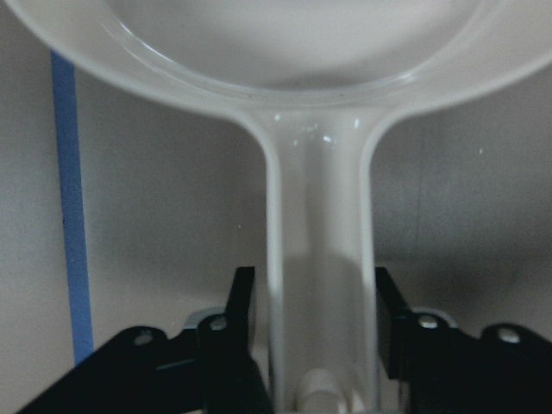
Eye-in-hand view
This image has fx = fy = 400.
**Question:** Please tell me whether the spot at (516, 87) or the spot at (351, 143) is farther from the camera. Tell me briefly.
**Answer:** The spot at (516, 87) is deeper.

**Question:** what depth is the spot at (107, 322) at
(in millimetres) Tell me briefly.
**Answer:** The depth is 191 mm.

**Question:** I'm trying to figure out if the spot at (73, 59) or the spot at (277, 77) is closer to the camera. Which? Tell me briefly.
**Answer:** The spot at (73, 59) is closer.

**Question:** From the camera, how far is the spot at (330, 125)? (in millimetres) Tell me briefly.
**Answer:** 141 mm from the camera.

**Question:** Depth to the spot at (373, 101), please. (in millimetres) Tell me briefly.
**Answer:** Close to 161 mm.

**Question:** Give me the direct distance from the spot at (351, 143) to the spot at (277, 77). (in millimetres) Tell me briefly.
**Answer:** They're about 57 mm apart.

